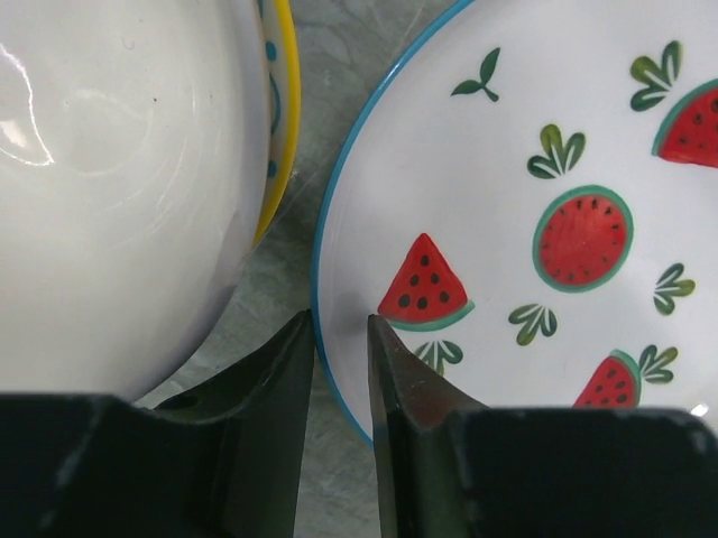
camera depth of the spot at (x=343, y=443) (inches): 8.1
the spot at (x=603, y=96)–the spot at (x=312, y=84) distance (inches): 4.1
Distance (the spot at (x=696, y=393), the spot at (x=300, y=272)) (inches): 7.1
3D distance between the spot at (x=343, y=443) and the spot at (x=479, y=312) (inches): 3.7
